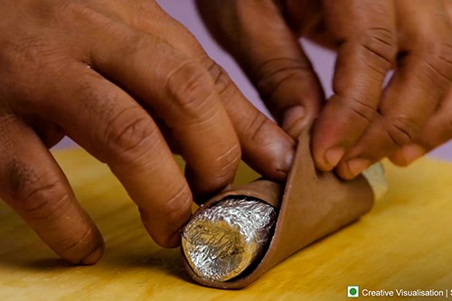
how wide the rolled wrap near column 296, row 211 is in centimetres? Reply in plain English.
I'd put it at 2.9 centimetres.

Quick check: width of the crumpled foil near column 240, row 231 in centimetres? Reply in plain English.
Somewhere near 2.3 centimetres.

